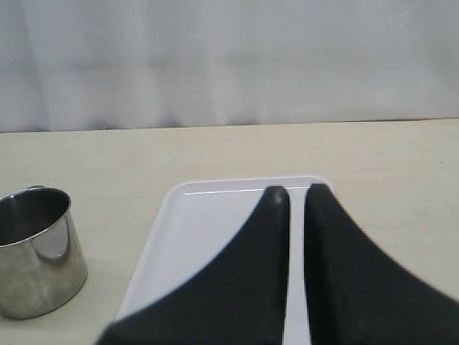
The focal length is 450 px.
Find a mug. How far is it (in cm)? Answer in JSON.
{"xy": [37, 261], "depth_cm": 36.8}
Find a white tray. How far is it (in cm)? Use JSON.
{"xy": [202, 215], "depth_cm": 51.4}
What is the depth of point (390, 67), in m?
0.701
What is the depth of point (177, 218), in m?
0.510
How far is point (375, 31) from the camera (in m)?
0.674
